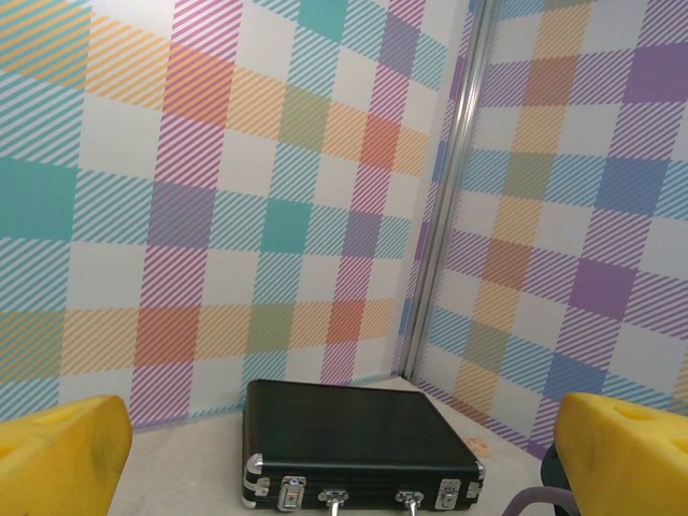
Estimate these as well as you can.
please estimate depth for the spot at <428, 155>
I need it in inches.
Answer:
Approximately 35.2 in.
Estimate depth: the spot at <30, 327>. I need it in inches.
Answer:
I'd estimate 19.7 in.
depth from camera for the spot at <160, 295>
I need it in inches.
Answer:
Approximately 23.4 in.
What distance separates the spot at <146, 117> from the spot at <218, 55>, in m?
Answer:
Around 0.133 m, point to point.
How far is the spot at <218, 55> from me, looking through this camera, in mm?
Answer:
It's 572 mm away.
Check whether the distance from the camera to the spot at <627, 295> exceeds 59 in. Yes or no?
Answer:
No.
